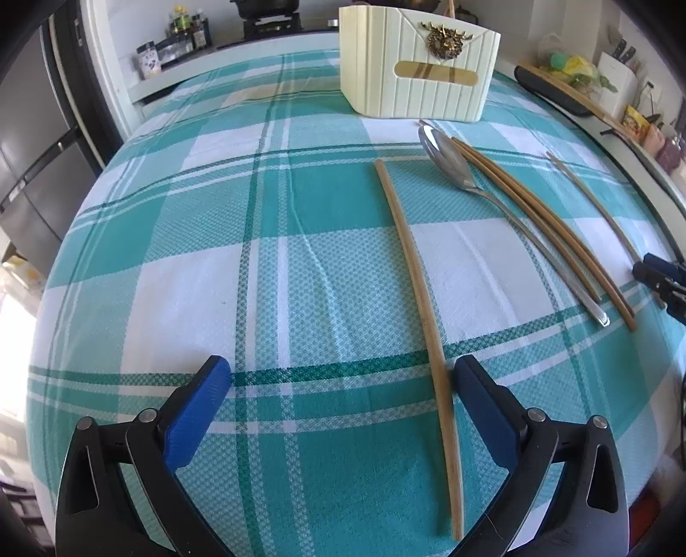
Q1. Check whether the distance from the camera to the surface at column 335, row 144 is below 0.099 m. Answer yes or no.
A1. No.

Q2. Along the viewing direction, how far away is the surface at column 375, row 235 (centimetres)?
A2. 14.9 cm.

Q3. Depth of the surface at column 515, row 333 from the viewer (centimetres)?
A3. 11.5 cm.

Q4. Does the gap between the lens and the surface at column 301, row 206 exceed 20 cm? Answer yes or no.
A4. No.

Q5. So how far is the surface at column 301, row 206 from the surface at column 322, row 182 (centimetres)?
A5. 2.7 cm.

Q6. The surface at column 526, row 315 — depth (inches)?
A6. 4.7 in.

